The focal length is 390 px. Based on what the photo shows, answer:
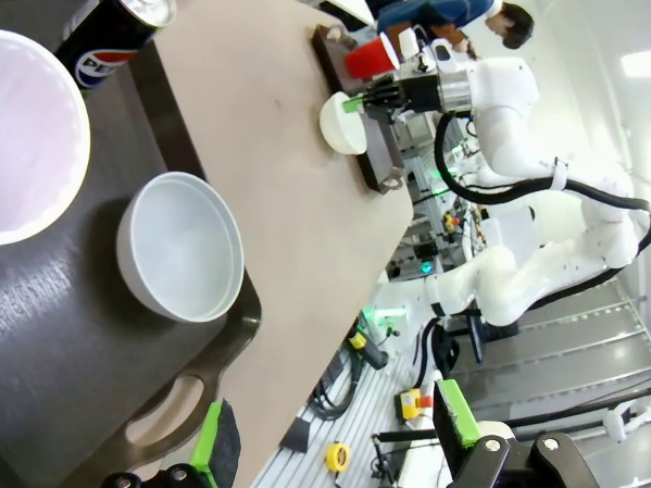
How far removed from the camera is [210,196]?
1.000 ft

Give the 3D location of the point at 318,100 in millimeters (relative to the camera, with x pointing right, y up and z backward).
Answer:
(-11, 264, -693)

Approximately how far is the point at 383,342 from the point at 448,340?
1.827m

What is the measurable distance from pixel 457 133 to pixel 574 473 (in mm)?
2645

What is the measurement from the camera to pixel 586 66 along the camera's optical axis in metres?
3.218

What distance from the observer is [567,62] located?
11.591 feet

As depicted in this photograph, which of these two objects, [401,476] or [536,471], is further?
[401,476]

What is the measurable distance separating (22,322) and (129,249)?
8.6 cm

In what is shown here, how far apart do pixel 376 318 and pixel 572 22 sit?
13.549ft

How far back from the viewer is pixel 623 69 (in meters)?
2.607

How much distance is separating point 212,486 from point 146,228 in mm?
237

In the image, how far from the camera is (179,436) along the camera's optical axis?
0.245 meters

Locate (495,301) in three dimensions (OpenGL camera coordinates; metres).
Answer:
(0.400, -0.134, -0.865)

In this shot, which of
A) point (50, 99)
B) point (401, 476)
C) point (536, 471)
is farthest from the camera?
point (401, 476)

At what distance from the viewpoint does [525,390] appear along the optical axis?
9.868 ft

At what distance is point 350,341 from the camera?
2.943 ft

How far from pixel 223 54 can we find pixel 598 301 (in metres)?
4.275

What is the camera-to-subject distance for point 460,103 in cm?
62.9

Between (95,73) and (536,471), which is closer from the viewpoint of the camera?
(536,471)

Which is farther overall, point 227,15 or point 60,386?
point 227,15

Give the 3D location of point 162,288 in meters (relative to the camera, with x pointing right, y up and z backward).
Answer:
(-0.125, -0.034, -0.283)

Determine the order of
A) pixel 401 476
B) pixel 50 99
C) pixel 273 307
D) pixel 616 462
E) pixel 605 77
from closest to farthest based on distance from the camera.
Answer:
pixel 50 99
pixel 273 307
pixel 401 476
pixel 616 462
pixel 605 77

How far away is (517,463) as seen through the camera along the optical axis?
81 mm
